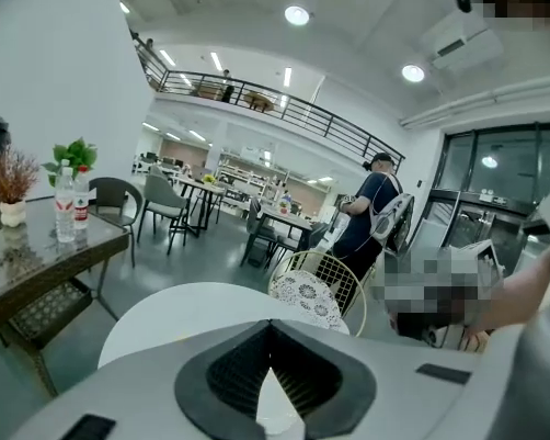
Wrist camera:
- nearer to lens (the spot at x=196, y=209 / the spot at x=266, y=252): The spot at x=266, y=252
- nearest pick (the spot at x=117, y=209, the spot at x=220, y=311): The spot at x=220, y=311
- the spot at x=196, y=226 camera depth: 2.33 m
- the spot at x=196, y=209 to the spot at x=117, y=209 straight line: 2.34 m
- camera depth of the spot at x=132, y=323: 0.22 m
